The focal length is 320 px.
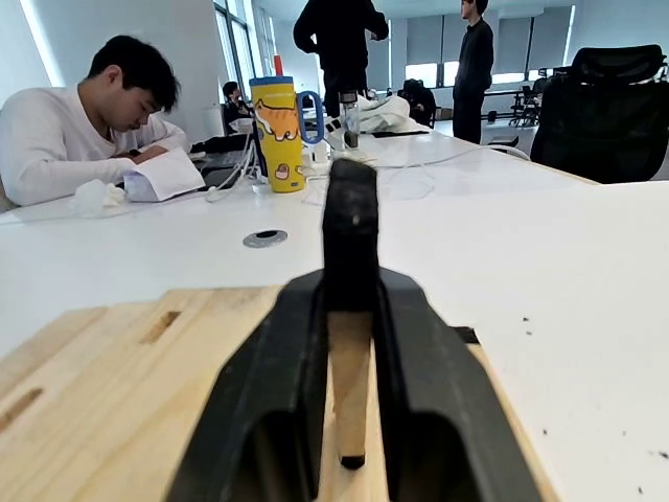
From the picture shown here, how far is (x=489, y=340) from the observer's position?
20.2 centimetres

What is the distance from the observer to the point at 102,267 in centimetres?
38.3

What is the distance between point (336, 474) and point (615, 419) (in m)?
0.133

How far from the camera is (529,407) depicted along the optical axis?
15.8 centimetres

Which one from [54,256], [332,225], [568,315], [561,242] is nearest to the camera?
[332,225]

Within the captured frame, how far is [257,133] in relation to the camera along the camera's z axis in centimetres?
63.7

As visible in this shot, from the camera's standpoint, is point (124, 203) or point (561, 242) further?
point (124, 203)

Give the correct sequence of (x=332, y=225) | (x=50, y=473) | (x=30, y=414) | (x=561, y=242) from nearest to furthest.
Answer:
(x=332, y=225) → (x=50, y=473) → (x=30, y=414) → (x=561, y=242)

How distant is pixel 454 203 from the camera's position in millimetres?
443

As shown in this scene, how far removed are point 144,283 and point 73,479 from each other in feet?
0.781

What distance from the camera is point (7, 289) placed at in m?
0.360

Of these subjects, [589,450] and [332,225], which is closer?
[332,225]

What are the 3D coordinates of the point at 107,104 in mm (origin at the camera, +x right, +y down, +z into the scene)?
(-704, -488, 957)

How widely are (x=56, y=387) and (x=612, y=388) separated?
0.298 metres

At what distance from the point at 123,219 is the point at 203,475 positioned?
25.60 inches

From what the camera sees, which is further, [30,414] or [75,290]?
[75,290]

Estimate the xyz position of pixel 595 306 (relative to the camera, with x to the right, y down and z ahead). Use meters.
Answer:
(0.176, 0.028, 0.219)

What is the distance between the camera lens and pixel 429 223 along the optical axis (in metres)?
0.387

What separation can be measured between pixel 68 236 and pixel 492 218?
2.074ft

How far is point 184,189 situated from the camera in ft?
2.255

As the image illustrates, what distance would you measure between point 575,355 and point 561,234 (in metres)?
0.182

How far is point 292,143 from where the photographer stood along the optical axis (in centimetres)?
61.6

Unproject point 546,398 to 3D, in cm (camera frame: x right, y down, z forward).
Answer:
(10.5, 6.8, 16.2)
